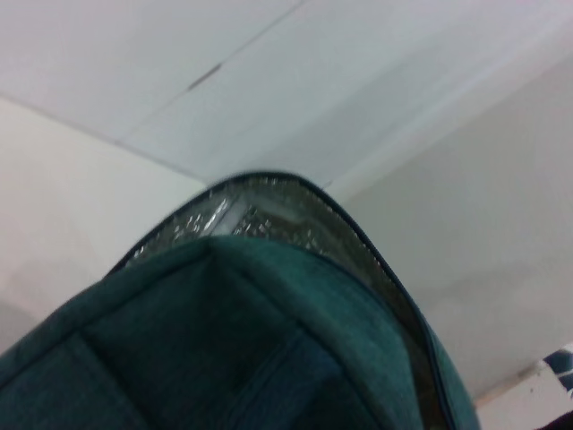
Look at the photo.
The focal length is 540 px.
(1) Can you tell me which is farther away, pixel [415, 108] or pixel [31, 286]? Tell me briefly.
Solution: Pixel [415, 108] is deeper.
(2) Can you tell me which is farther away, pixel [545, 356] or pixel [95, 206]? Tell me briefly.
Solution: Pixel [545, 356] is deeper.
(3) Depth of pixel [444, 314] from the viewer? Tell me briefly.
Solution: Close to 4.7 feet.
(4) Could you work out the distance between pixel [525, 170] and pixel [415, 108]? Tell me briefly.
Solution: I'd say 1.6 feet.
